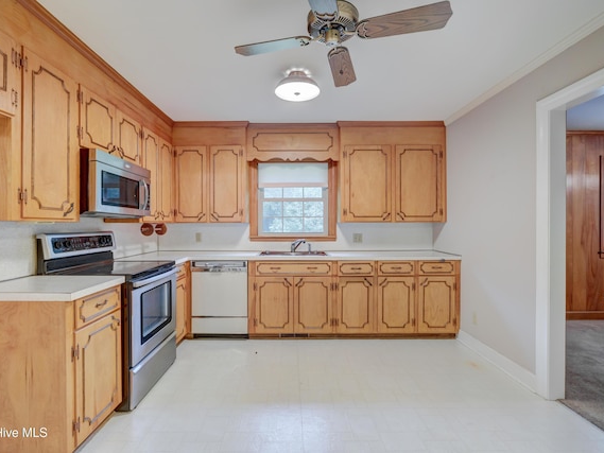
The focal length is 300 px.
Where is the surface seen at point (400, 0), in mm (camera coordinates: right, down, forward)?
(509, -1175, 1562)

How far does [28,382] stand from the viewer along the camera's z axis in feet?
4.68

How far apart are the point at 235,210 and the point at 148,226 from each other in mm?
966

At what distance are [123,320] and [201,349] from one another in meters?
1.19

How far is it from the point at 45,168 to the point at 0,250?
1.83 ft

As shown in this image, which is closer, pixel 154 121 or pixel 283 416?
pixel 283 416

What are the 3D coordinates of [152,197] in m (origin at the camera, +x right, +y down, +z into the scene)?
(-1.47, -0.28, 2.86)

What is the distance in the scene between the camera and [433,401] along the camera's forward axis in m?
2.11

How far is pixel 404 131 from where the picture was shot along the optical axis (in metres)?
3.49

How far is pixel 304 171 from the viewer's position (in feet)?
12.3

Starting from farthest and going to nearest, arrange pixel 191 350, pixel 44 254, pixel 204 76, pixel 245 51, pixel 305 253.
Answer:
pixel 305 253 > pixel 191 350 > pixel 204 76 > pixel 44 254 > pixel 245 51

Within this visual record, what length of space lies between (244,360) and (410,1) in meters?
2.88

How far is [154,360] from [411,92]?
3086mm

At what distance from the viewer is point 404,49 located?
2.00m

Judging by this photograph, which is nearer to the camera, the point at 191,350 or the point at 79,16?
the point at 79,16

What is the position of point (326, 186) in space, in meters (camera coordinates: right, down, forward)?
(0.30, -0.51, 3.76)

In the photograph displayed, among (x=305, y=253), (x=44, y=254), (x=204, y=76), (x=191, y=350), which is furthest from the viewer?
(x=305, y=253)

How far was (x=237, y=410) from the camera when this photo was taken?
1.98 m

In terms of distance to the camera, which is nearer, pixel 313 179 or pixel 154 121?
pixel 154 121

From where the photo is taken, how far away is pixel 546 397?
2.16m

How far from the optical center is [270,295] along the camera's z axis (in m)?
3.21

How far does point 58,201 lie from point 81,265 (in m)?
0.66

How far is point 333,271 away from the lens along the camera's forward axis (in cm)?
323
